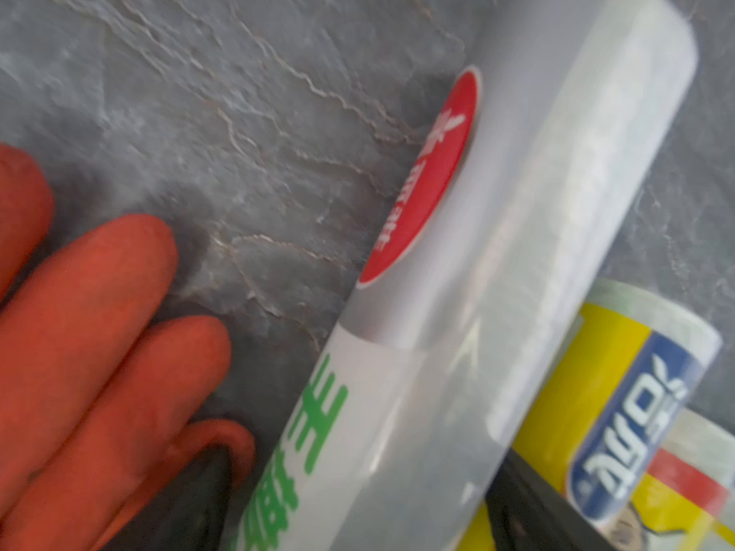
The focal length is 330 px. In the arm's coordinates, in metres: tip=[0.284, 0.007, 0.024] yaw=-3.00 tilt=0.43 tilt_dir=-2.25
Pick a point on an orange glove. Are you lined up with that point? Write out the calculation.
Orange glove: pixel (51, 435)
Spot straight below the gripper: (336, 434)
Gap right in the image ≈ -0.067 m
Gap up in the image ≈ 0.023 m
Image right, in the arm's axes = (cos(yaw), sin(yaw)) = (cos(-3.00), sin(-3.00)) = (-0.990, -0.141)
Image up, in the arm's axes = (-sin(yaw), cos(yaw)) = (0.141, -0.990)
Move = gap right × image right + gap up × image up = -0.067 × (-0.990, -0.141) + 0.023 × (0.141, -0.990) = (0.070, -0.013) m
Target = tip + move = (0.284, 0.007) + (0.070, -0.013) = (0.354, -0.006) m
Length of the move = √(0.070² + (-0.013)²) = 0.071 m
Lined up (within 0.02 m)? 0.071 ≥ 0.02, so no
